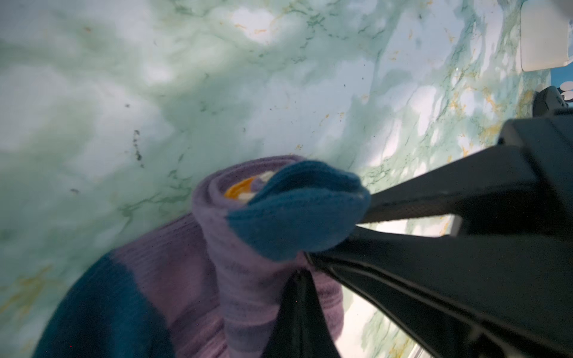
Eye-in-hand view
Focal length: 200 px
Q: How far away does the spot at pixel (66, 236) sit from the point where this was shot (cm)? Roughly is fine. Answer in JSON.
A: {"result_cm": 8}
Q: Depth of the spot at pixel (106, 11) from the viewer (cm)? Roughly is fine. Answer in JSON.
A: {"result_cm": 8}
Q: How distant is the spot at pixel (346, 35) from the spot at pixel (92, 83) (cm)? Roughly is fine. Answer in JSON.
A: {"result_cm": 13}
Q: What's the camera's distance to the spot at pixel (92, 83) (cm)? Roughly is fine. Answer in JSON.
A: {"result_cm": 8}
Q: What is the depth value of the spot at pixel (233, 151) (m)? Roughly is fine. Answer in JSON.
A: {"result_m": 0.10}
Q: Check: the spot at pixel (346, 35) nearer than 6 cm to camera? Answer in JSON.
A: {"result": false}
